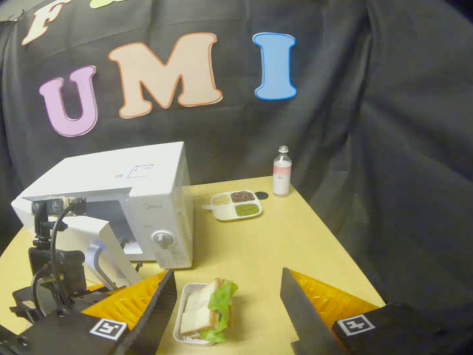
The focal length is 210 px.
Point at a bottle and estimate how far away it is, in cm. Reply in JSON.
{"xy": [283, 161], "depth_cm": 68.3}
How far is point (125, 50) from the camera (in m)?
0.522
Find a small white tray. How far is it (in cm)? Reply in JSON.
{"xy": [224, 211], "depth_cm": 66.6}
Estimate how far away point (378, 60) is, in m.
0.538
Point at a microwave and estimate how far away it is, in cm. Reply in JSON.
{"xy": [130, 181], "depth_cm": 39.6}
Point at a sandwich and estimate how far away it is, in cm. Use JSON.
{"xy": [203, 320], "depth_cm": 25.4}
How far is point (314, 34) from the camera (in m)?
0.556
